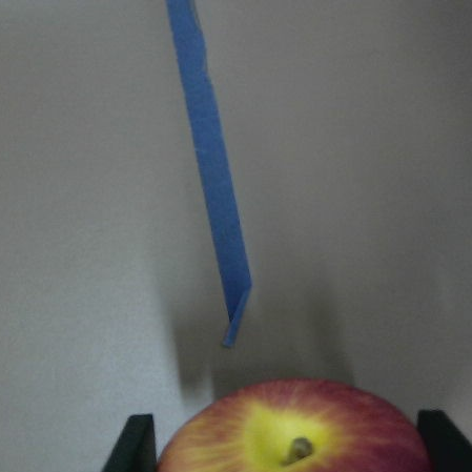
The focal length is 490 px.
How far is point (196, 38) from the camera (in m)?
0.157
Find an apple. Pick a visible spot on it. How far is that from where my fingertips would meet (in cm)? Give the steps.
Where the fingertips would meet: pixel (283, 428), depth ~ 16.0 cm
Apple: pixel (292, 440), depth ~ 12.8 cm
Ahead = object depth - fingertip depth = 12.8 - 16.0 = -3.2 cm
Right of the fingertips ~ 0.0 cm
Down from the fingertips ~ -0.8 cm
Distance = sqrt(ahead**2 + right**2 + down**2) = sqrt((-3.2)**2 + 0.0**2 + (-0.8)**2) = 3.3 cm
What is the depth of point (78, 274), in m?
0.168
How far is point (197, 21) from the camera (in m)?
0.157
